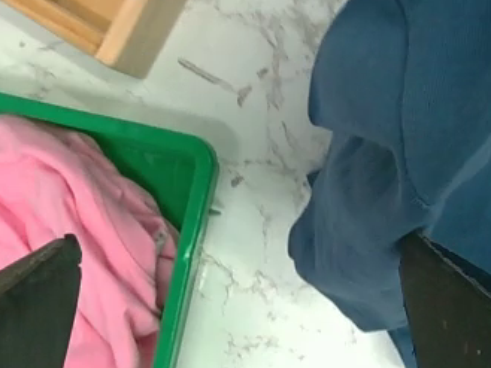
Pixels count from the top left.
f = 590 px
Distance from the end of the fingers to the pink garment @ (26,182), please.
0.306 m
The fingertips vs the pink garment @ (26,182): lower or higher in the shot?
lower
